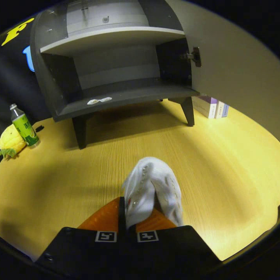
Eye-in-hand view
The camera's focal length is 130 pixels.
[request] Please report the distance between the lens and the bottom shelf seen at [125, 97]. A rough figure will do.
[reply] 26 cm, roughly.
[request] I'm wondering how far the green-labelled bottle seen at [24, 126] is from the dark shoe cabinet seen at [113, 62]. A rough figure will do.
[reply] Roughly 43 cm.
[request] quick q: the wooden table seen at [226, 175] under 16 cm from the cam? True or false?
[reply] false
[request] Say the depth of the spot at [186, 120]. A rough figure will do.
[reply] Close to 39 cm.
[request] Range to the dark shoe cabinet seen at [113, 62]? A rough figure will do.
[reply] 40 cm from the camera.
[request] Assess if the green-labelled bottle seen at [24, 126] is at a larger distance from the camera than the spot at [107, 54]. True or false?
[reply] false
